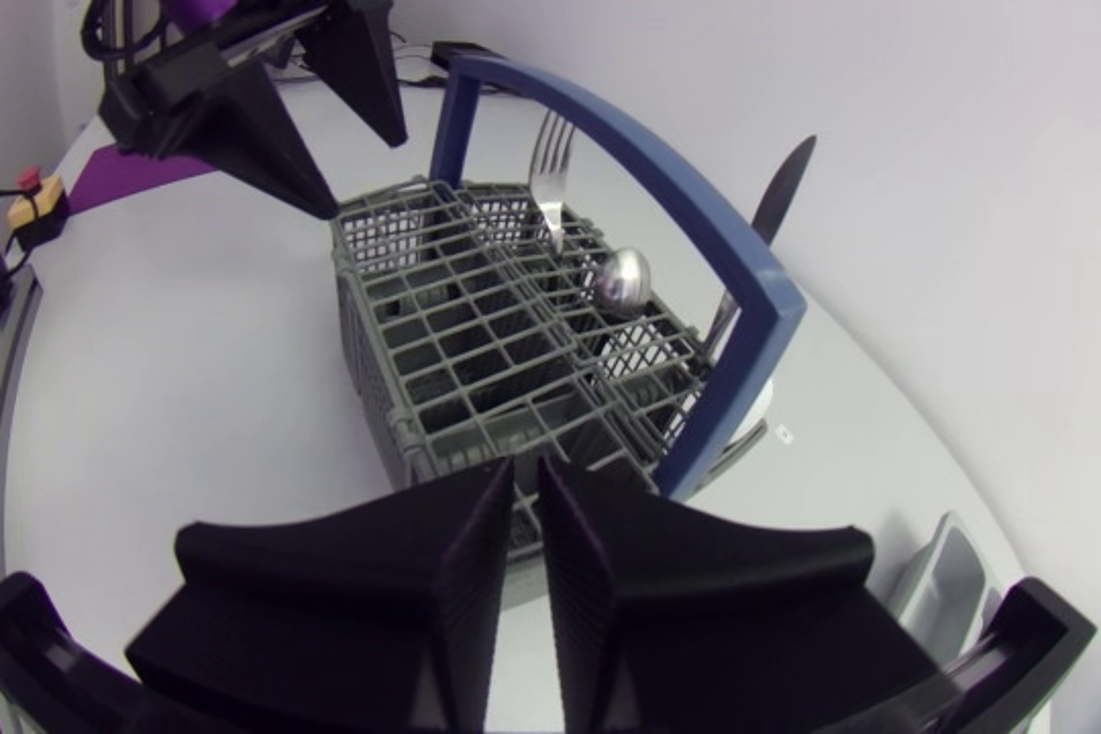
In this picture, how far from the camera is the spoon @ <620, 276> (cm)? 21.1 centimeters
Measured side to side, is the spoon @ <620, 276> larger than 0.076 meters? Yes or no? no
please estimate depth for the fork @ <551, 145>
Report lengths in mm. 217 millimeters
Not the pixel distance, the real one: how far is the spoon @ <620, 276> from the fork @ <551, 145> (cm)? 7.5 centimeters
